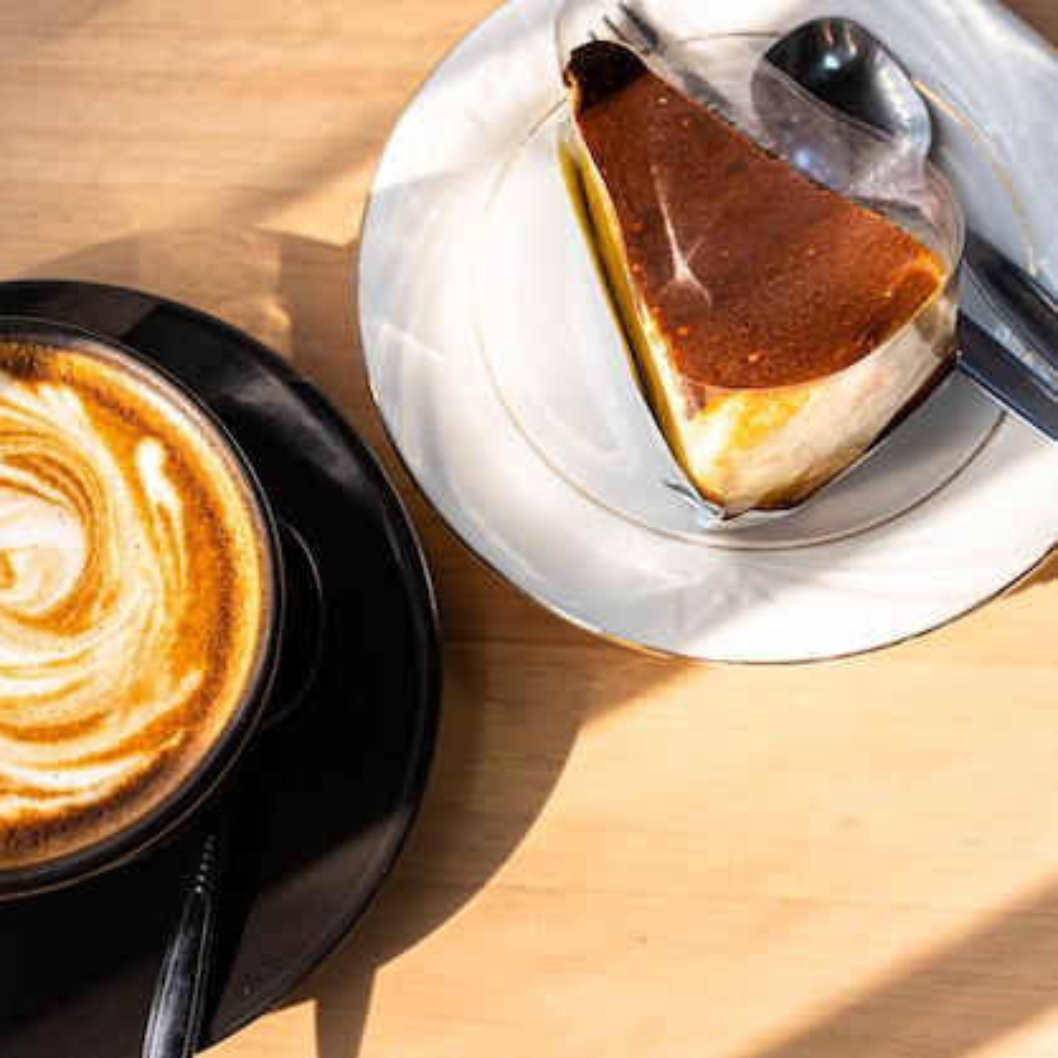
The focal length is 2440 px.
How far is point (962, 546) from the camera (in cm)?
45.1
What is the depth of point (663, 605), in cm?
45.3
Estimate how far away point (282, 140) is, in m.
0.508
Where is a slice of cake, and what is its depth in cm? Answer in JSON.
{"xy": [749, 290], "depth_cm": 46.0}
